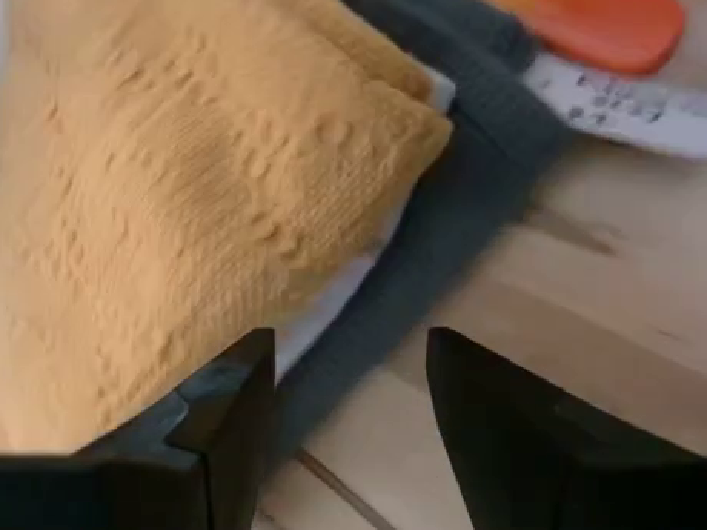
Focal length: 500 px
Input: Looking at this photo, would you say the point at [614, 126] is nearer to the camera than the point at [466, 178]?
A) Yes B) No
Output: A) Yes
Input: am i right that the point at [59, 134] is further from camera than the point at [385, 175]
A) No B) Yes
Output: B) Yes
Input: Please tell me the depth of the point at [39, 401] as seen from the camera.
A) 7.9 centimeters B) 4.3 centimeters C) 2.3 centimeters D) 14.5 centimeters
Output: D) 14.5 centimeters
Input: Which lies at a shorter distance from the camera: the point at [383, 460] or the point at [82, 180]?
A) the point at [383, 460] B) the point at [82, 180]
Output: B) the point at [82, 180]
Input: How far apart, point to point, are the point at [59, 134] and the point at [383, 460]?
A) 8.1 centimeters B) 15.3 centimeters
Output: B) 15.3 centimeters
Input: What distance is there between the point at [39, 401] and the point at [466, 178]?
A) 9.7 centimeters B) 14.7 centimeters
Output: B) 14.7 centimeters
